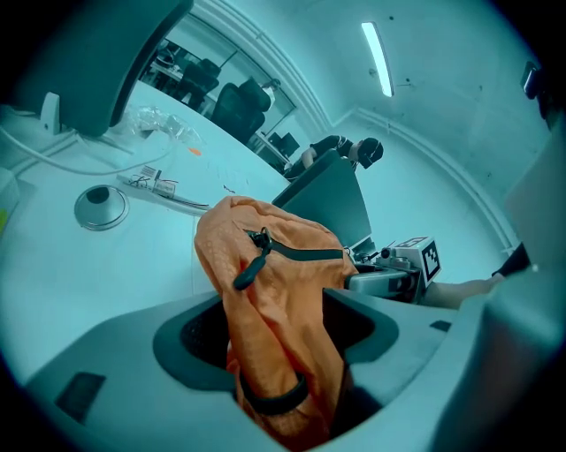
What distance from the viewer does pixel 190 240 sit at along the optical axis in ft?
0.51

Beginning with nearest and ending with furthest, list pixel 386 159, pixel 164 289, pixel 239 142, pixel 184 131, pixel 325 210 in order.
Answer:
pixel 164 289 < pixel 184 131 < pixel 325 210 < pixel 239 142 < pixel 386 159

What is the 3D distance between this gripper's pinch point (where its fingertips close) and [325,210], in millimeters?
341

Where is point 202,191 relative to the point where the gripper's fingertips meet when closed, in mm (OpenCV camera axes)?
(-152, -117, 106)

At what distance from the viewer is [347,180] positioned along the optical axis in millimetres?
333

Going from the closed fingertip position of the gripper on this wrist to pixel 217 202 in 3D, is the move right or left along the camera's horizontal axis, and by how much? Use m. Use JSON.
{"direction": "left", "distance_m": 0.129}

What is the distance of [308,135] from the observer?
115.27 inches

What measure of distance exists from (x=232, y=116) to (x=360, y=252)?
1794mm

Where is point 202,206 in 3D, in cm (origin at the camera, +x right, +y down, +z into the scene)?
(-13.0, -3.3, 19.4)

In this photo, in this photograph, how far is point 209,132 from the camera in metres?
0.42

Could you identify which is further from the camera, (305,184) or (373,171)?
(373,171)

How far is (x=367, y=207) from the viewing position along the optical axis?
6.611 ft

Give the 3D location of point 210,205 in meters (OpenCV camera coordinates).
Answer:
(-0.123, -0.037, 0.211)

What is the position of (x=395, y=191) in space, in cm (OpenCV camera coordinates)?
(183.4, -58.0, 176.6)

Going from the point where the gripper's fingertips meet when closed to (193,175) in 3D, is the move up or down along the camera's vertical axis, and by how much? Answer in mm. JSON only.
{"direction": "up", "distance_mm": 151}

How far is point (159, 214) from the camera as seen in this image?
136 mm

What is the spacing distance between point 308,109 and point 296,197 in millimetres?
3291

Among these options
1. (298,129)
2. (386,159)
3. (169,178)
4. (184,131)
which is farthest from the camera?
(298,129)

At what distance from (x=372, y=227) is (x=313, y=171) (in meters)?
2.11

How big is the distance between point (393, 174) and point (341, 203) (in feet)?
7.65

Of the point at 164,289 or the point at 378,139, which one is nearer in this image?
the point at 164,289

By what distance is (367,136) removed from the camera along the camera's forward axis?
2.13 meters

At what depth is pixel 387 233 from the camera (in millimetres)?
1763

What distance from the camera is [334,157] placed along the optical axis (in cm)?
28.7

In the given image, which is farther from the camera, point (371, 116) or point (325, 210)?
point (371, 116)

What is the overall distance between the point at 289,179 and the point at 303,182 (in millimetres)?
837

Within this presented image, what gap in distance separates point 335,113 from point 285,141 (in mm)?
1348
